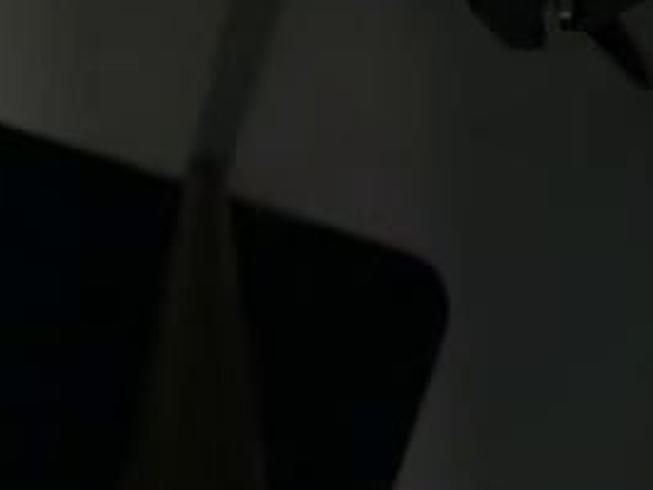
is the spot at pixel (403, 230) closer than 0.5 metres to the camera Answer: No
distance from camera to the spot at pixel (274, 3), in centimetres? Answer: Roughly 65.2 centimetres from the viewpoint.
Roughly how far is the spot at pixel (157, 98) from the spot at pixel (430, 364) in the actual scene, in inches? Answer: The distance is about 10.6 inches.
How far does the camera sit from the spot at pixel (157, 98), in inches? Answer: 26.6 inches or so.
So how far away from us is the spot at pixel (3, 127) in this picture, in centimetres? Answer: I'd say 68.1 centimetres.
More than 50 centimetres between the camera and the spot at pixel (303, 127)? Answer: Yes
